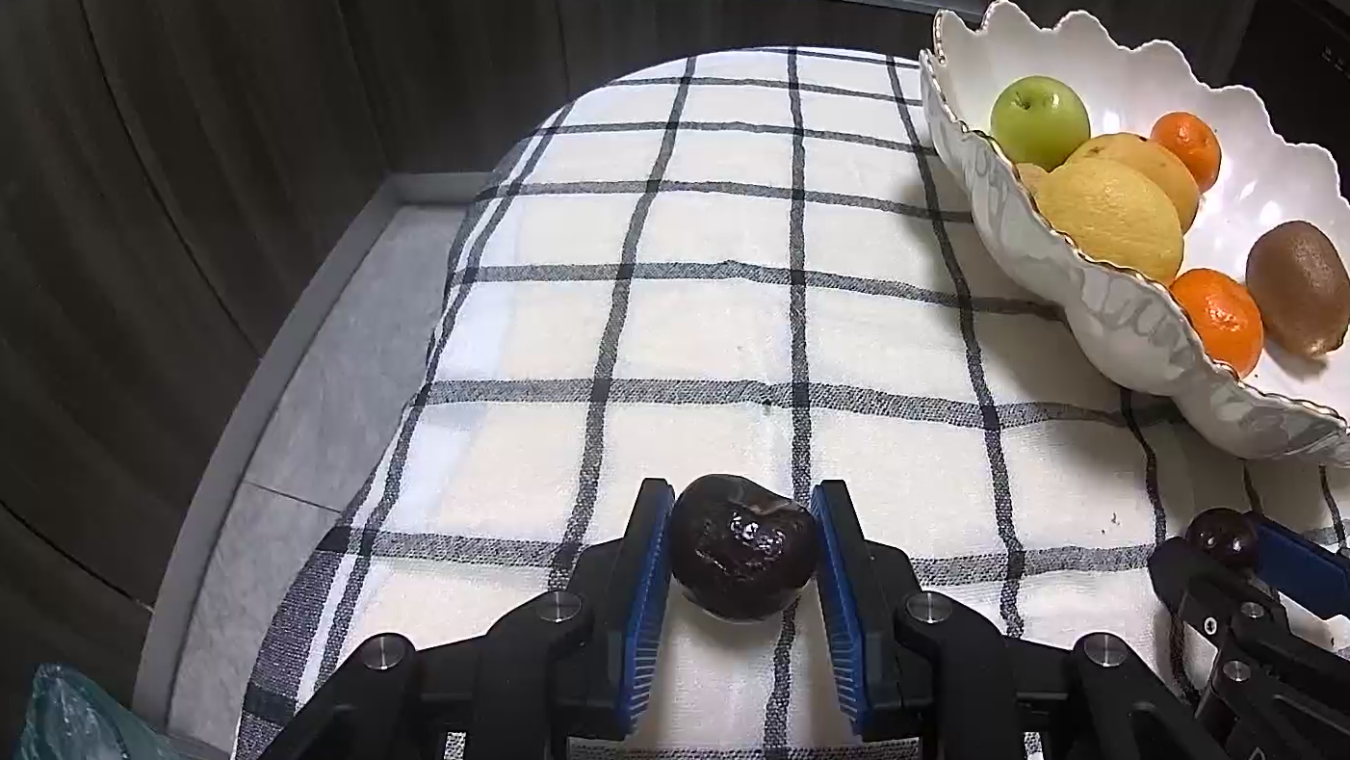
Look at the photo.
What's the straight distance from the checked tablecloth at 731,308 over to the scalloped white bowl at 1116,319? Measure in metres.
0.123 m.

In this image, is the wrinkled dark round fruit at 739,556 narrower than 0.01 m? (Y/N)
N.

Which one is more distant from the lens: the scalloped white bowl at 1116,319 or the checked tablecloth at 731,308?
The checked tablecloth.

